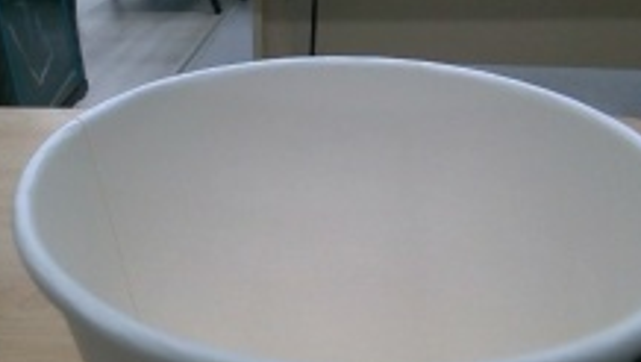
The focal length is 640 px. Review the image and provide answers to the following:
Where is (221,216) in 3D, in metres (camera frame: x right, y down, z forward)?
(-0.020, 0.007, 0.127)

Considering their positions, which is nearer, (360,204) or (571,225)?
(571,225)

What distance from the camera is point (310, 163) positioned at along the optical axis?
0.130 m

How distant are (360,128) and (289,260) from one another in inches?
1.17

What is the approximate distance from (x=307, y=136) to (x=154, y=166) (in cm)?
3.2

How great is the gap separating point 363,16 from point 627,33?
57.1cm

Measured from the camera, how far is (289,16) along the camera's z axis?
4.876ft

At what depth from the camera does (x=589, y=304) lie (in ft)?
0.297

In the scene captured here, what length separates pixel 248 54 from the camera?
265.8cm

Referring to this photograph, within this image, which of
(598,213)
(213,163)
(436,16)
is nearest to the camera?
(598,213)

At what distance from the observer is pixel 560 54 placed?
4.987 feet

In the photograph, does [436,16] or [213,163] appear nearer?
[213,163]

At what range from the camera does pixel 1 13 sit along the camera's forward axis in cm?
150.0

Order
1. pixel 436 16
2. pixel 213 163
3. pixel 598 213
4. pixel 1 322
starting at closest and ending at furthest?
pixel 598 213 → pixel 213 163 → pixel 1 322 → pixel 436 16

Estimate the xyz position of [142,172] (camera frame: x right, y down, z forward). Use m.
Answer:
(-0.032, -0.002, 0.111)

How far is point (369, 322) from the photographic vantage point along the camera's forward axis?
0.434 ft

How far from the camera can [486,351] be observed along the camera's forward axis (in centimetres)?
11.3

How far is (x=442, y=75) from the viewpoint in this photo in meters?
0.124

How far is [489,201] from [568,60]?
5.022ft

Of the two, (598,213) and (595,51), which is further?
(595,51)

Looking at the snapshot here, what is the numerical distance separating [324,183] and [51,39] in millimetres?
1932

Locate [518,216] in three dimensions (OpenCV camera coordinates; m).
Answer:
(0.031, 0.006, 0.107)

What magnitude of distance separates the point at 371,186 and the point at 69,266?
0.064 m
